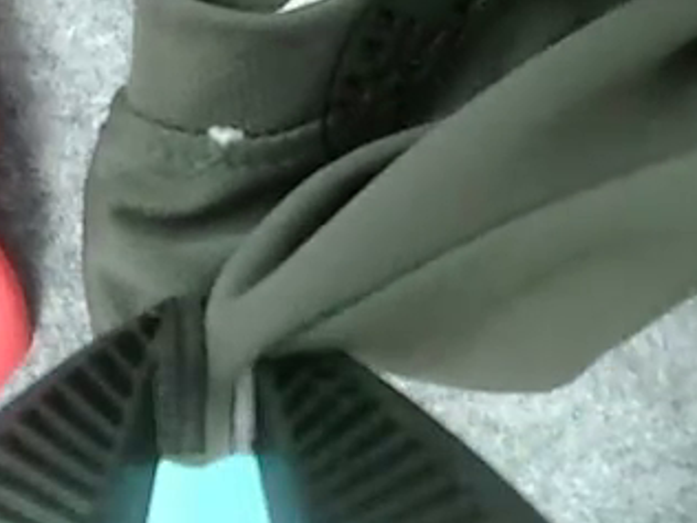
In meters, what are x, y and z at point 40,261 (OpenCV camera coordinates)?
(-0.059, 0.000, 0.189)

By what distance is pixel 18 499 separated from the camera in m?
0.09

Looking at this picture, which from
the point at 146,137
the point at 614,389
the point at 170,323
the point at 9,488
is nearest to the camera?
the point at 9,488

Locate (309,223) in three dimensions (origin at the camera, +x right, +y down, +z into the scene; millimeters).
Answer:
(-5, -5, 134)

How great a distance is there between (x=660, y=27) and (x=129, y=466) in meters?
0.10

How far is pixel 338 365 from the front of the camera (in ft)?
0.40

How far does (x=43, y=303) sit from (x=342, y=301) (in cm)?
8.7

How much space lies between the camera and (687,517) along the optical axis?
217 mm

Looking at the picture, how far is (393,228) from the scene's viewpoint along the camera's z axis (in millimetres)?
131

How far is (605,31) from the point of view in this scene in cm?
14.0

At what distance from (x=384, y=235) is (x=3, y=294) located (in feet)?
0.23

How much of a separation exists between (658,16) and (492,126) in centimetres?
3.1

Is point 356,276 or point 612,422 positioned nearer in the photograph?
point 356,276

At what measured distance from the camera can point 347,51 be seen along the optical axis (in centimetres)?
14.4

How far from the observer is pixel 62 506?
3.68 inches

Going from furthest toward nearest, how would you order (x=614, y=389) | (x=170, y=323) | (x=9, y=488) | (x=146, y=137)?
(x=614, y=389), (x=146, y=137), (x=170, y=323), (x=9, y=488)

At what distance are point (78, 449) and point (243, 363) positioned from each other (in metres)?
0.03

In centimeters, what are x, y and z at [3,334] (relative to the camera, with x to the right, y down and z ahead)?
(-6.0, 1.3, 17.2)

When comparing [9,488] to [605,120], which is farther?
[605,120]

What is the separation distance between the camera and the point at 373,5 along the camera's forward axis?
0.14m

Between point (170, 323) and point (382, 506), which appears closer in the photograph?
point (382, 506)

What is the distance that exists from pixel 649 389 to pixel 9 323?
0.12 m

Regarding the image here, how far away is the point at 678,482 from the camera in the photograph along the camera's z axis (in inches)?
8.42
